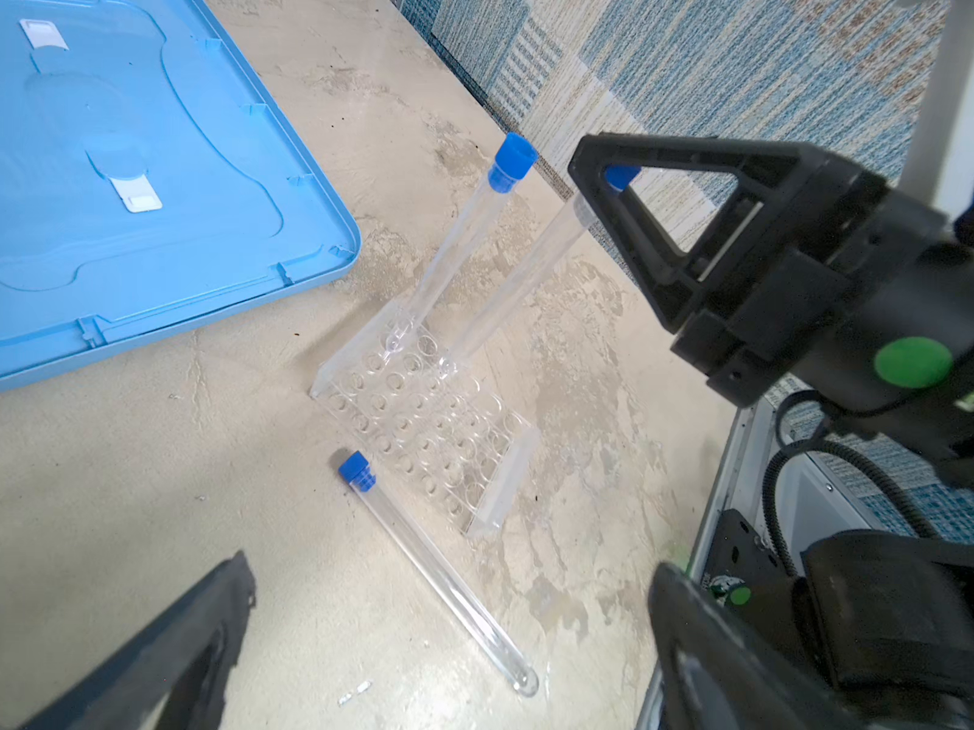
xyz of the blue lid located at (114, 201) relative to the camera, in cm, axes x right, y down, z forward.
(-20.4, -8.6, 25.0)
